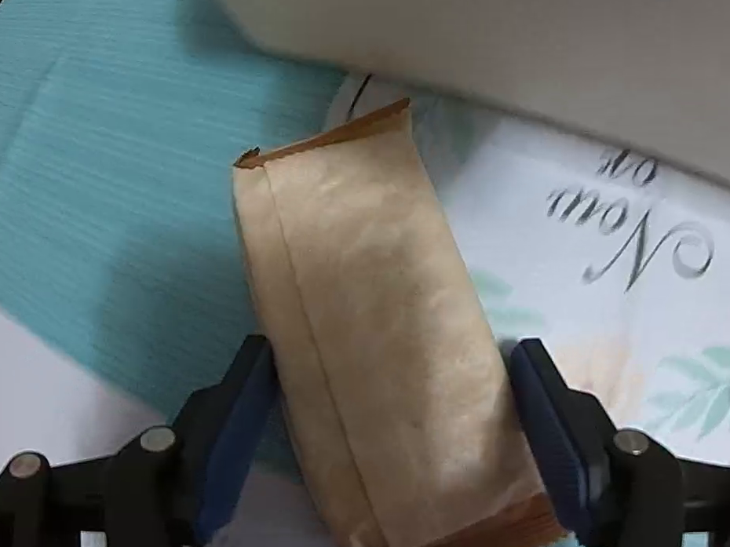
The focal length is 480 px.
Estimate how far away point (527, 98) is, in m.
0.125
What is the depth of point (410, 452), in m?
0.102
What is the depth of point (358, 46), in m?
0.128
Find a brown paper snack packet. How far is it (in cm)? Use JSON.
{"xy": [369, 324], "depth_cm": 11.4}
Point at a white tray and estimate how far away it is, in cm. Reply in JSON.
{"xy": [549, 10], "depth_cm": 9.0}
